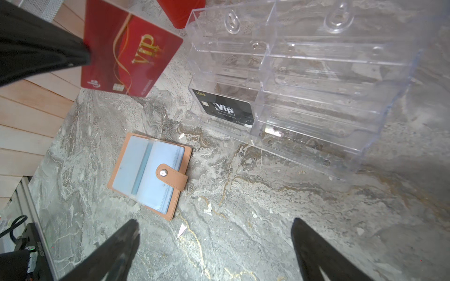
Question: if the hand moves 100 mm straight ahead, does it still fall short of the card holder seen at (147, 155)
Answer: Yes.

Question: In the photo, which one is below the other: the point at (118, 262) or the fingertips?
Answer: The point at (118, 262).

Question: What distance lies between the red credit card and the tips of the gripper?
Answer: Approximately 126 mm.

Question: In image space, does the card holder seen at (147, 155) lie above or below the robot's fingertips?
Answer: Above.

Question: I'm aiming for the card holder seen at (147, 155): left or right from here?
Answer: Left.

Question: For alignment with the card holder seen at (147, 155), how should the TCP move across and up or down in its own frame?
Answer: 121 mm left and 60 mm down.

